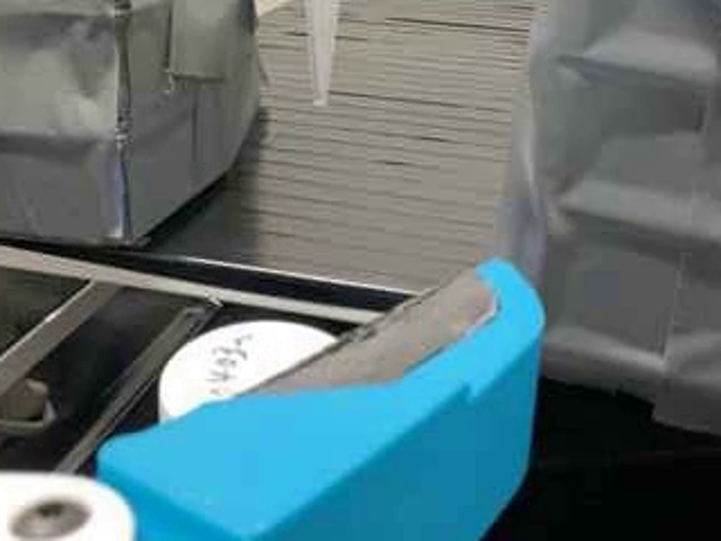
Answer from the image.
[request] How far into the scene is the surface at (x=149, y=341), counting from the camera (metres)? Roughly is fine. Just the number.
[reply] 0.55
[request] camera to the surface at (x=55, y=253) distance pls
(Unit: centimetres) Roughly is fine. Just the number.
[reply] 31
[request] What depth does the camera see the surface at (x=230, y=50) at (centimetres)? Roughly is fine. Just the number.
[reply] 33
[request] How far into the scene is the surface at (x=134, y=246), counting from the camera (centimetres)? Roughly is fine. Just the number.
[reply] 30
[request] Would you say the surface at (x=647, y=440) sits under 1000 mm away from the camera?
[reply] Yes
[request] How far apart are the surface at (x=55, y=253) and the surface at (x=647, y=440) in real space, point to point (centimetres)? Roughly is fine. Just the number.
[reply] 28
